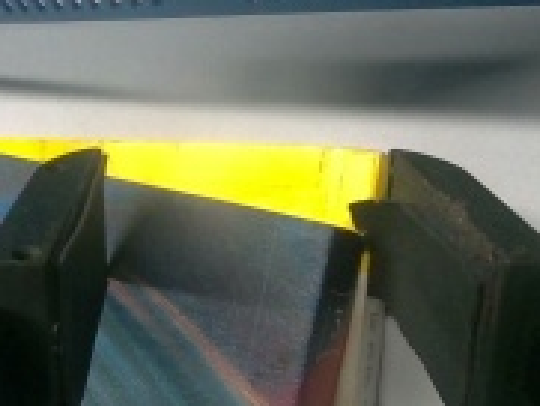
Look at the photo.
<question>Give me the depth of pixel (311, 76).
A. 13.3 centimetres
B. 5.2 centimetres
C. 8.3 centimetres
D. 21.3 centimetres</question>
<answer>A</answer>
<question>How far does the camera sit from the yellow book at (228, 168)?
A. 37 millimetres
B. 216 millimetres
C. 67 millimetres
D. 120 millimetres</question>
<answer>D</answer>
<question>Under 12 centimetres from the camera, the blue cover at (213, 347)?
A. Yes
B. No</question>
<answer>A</answer>
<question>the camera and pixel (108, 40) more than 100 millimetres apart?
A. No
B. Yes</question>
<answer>B</answer>
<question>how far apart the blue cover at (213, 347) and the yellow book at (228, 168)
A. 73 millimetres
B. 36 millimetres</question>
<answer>B</answer>
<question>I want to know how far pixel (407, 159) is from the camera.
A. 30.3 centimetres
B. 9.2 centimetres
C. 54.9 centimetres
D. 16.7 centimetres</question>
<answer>B</answer>
